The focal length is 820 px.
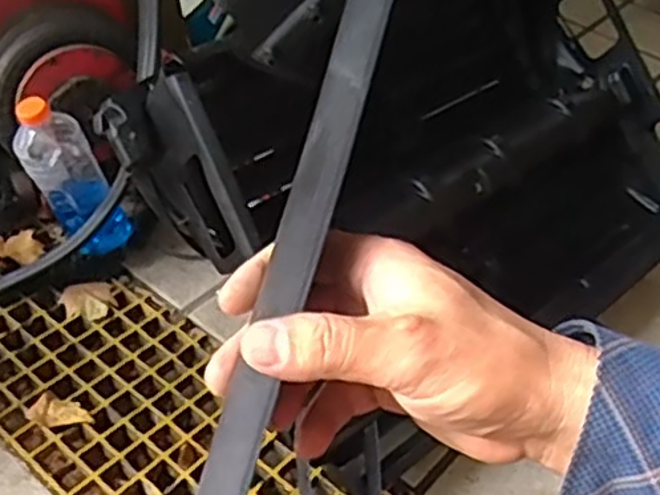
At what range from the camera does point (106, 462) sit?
1026 mm

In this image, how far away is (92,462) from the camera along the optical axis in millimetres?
1025

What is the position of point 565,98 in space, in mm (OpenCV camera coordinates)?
(371, -235, 1289)

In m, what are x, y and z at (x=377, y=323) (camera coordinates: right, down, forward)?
(0.018, 0.029, 0.314)

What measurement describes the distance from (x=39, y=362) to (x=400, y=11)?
0.755 m

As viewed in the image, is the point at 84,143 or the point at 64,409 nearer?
the point at 64,409

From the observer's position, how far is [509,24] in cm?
135.3

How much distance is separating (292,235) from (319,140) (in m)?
0.051

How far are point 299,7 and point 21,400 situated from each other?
805 millimetres

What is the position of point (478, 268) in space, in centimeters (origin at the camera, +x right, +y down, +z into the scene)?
(21.4, 3.1, 117.6)

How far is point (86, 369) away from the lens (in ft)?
3.727

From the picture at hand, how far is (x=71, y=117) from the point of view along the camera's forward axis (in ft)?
3.839

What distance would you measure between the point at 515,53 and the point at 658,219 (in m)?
0.365

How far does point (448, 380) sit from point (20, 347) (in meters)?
0.970

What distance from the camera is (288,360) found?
1.015ft

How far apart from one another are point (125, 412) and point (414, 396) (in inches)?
33.49

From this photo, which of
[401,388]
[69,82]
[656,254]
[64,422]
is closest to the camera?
[401,388]

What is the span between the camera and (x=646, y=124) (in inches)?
52.54

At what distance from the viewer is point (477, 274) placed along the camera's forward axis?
1.187 meters

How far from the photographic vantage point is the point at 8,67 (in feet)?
3.817

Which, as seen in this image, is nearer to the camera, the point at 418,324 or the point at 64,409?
the point at 418,324

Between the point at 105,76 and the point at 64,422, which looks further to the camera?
the point at 105,76

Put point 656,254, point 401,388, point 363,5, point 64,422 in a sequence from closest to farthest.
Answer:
point 401,388, point 363,5, point 64,422, point 656,254
